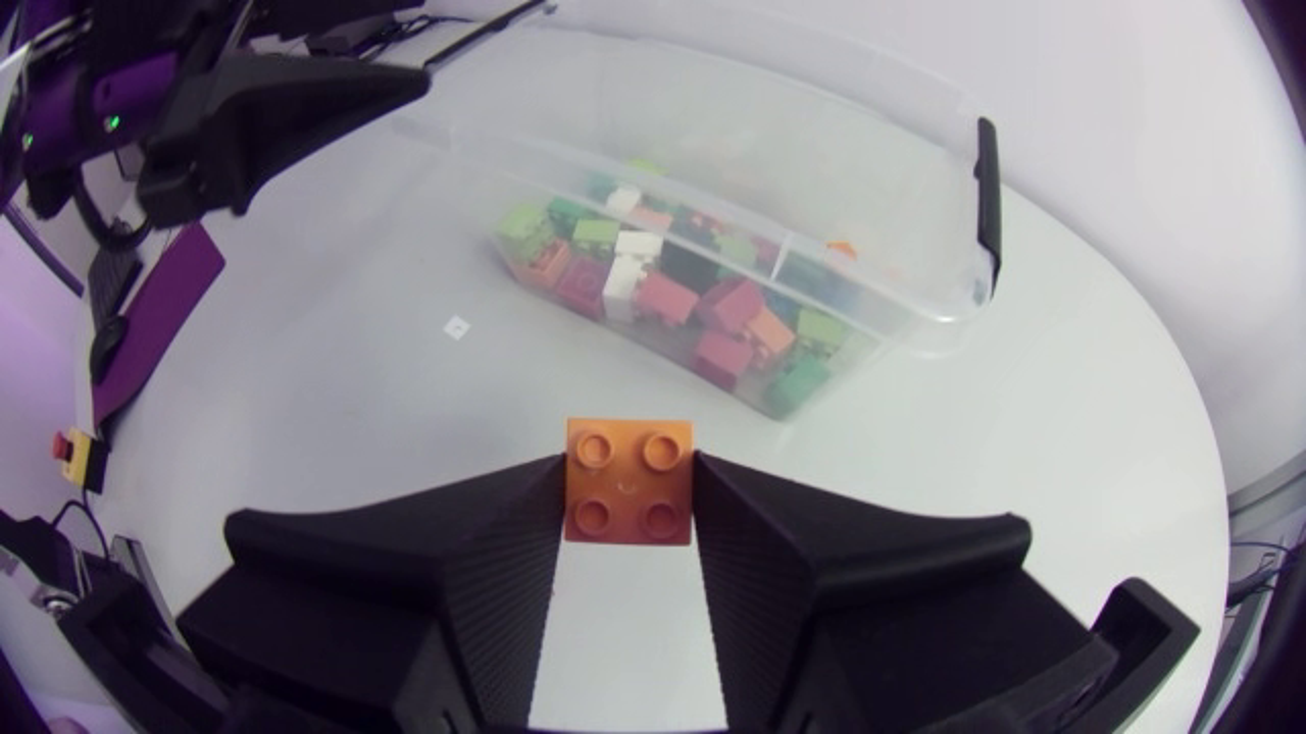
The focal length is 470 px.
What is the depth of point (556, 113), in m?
0.30
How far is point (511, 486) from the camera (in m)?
0.07
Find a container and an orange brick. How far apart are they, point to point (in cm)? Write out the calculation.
Container: at (929, 306), depth ≈ 11.6 cm
Orange brick: at (629, 484), depth ≈ 10.1 cm
Gap across the image ≈ 9.7 cm
Depth gap = 11.6 - 10.1 = 1.5 cm
Straight-line distance = √(gap across the image² + depth gap²) = √(9.7² + 1.5²) = 9.8 cm
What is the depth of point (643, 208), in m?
0.15
